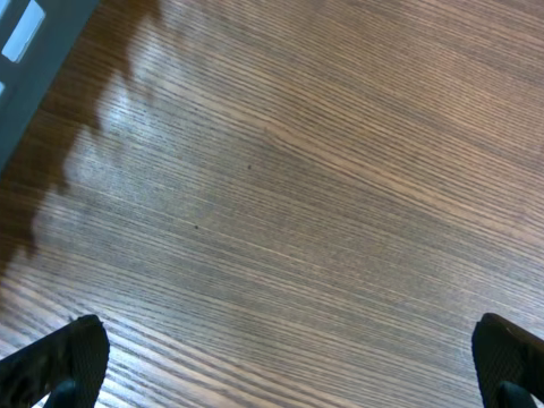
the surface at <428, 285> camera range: 21.2cm
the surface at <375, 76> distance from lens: 21.9cm
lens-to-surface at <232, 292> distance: 20.8cm
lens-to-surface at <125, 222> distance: 20.9cm
